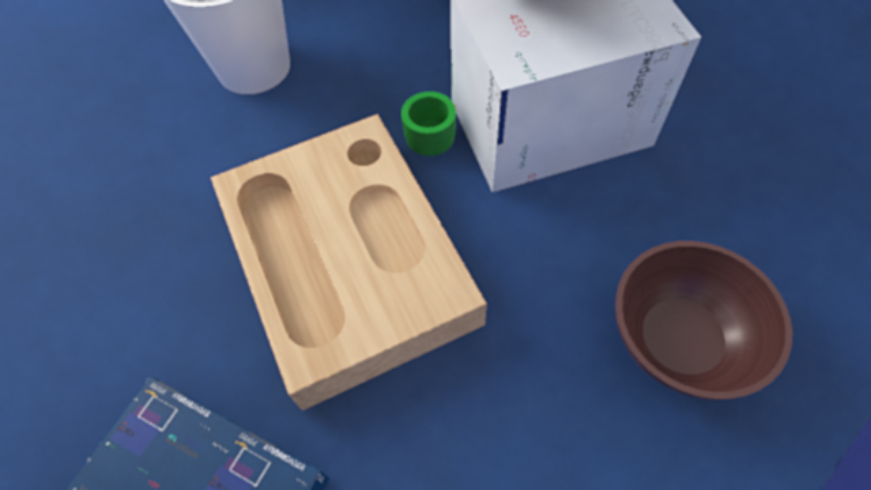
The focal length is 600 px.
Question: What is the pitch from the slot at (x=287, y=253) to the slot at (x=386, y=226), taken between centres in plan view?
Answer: 5.4 cm

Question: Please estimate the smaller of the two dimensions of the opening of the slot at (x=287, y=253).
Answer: 3.0 cm

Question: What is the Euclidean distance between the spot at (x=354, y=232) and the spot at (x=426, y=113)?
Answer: 10.8 cm

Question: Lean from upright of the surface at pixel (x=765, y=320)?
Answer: 23 deg

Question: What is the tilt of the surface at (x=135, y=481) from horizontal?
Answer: 0 deg

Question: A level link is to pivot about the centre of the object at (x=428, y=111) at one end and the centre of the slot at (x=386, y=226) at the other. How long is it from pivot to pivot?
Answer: 8.8 cm

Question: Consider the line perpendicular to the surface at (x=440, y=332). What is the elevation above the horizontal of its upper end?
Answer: 1 deg

